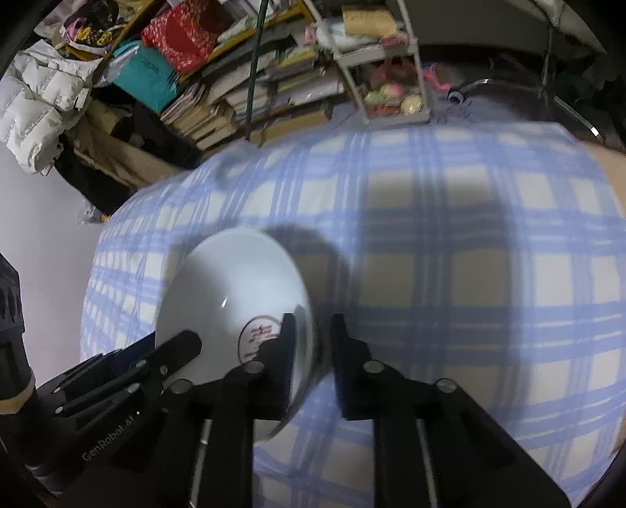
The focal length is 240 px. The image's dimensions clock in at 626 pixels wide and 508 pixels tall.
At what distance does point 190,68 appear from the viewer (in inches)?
20.62

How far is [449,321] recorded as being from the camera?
9.9 cm

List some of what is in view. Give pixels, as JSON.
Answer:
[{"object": "white puffy jacket", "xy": [37, 106]}]

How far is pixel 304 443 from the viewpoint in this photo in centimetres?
11.1

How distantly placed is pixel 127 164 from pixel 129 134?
14.2 cm

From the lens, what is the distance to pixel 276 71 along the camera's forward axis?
0.594 metres

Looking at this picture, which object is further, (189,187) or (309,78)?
(309,78)

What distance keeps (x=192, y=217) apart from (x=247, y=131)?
680 mm

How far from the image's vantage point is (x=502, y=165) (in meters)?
0.110

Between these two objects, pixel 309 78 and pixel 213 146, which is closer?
pixel 309 78

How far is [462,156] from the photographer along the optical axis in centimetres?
12.5

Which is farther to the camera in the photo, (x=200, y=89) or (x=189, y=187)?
(x=200, y=89)

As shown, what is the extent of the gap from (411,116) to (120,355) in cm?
77.0

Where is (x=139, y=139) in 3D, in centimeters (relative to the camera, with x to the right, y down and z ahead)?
(-75.4, -52.4, 75.0)

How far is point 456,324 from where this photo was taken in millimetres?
97

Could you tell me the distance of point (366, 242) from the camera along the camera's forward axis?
136 millimetres

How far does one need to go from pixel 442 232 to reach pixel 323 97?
777 millimetres

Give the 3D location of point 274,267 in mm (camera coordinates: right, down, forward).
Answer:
(-21, 5, 134)
